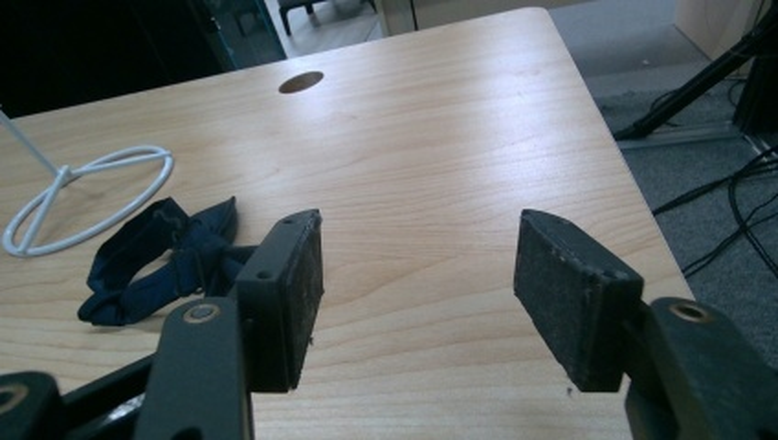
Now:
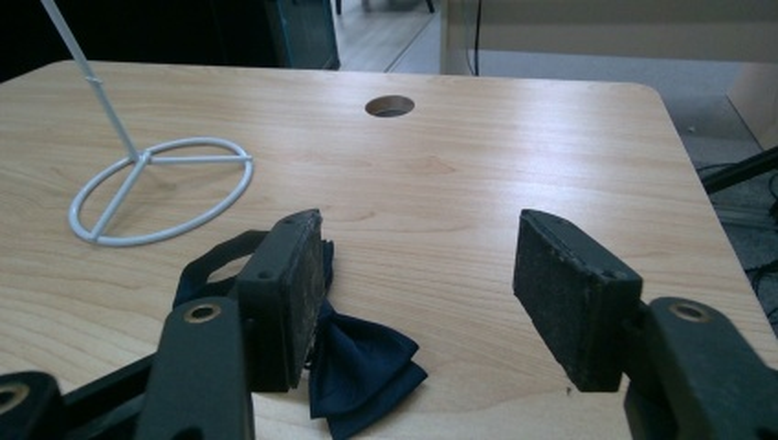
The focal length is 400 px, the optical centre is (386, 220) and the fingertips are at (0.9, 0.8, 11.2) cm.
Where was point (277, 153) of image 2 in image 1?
[197, 145]
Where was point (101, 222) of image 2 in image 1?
[28, 236]
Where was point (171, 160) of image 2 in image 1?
[91, 169]
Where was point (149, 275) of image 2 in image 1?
[75, 269]
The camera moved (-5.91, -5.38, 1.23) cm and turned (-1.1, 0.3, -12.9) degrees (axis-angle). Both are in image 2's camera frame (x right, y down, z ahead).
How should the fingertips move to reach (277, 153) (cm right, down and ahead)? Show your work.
Match in image 1: (197, 145)
Lens distortion: small
Without the rotation = (197, 145) rotated by (1.1, -0.3, 12.9) degrees = (216, 96)
Parallax in x = 216 - 277 = -61 px
Pixels from centre = 216 - 386 = -170 px
Depth = (focal length * move right - pixels from centre * move ahead) / parallax = (400 * (-5.91) - (-170) * 1.23) / (-61) = (-2364 - (-209.1)) / (-61) = -2154.9 / (-61) = 35.3 cm
Right of the camera = (x - centre x) * depth / focal length = (277 - 386) * 35.3 / 400 = -9.6 cm
Down from the camera = (y - centre y) * depth / focal length = (153 - 220) * 35.3 / 400 = -5.9 cm
Offset = (right, down, depth) - fingertips = (-9.6, -5.9, 35.3) - (0.9, 0.8, 11.2) = (-10.5, -6.7, 24.1) cm
Would the fingertips close on that exact spot? no
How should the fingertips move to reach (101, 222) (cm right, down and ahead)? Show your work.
Match in image 1: (28, 236)
Lens distortion: small
Without the rotation = (28, 236) rotated by (1.1, -0.3, 12.9) degrees = (30, 147)
Parallax in y = 147 - 222 = -75 px
Pixels from centre = 147 - 220 = -73 px
Depth = (focal length * move down - pixels from centre * move ahead) / parallax = (400 * (-5.38) - (-73) * 1.23) / (-75) = (-2152 - (-89.79)) / (-75) = -2062.21 / (-75) = 27.5 cm
Right of the camera ≈ -19.8 cm
Down from the camera ≈ 0.1 cm
Offset = (right, down, depth) - fingertips = (-19.8, 0.1, 27.5) - (0.9, 0.8, 11.2) = (-20.7, -0.7, 16.3) cm
Would the fingertips close on that exact spot? no
